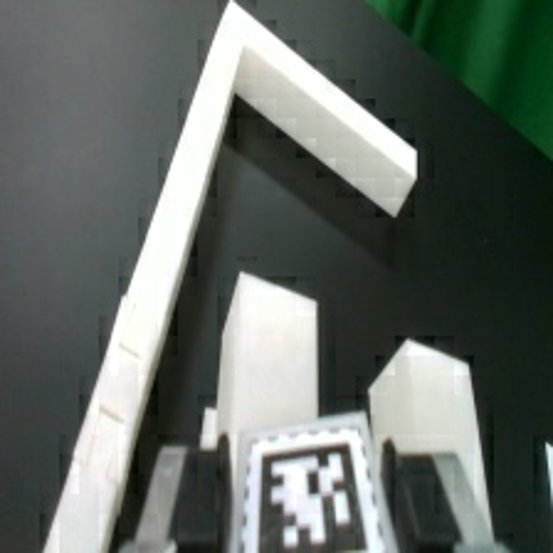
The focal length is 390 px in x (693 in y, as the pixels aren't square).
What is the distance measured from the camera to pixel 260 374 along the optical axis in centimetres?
13.0

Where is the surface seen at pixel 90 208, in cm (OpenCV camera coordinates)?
(-11.8, -2.2, 24.4)

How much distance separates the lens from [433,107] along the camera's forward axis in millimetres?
421

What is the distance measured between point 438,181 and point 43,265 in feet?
1.094

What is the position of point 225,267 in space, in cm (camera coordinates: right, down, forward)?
(-3.7, -0.2, 26.5)

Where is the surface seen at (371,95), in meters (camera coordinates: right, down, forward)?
(0.091, -0.099, 0.388)

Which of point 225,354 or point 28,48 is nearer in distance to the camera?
point 225,354

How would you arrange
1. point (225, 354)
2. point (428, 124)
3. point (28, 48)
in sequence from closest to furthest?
1. point (225, 354)
2. point (28, 48)
3. point (428, 124)

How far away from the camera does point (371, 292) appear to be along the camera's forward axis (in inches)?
12.01

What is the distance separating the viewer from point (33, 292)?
216 mm

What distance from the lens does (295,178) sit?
31.5cm

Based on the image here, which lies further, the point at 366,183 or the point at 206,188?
the point at 366,183

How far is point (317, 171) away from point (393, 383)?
18.0 centimetres

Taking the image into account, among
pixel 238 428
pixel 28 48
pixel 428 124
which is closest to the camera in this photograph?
pixel 238 428

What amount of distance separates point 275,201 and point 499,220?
24.7 cm

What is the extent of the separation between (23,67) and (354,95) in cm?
27.1

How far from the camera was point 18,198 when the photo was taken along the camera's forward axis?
230 millimetres

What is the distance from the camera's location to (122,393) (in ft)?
0.608

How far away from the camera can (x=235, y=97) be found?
0.320 metres

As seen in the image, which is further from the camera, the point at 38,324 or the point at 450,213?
the point at 450,213

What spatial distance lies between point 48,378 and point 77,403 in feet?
0.055

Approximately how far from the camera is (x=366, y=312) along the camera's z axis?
0.974 feet

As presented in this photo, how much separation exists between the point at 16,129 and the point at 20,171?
1.9cm
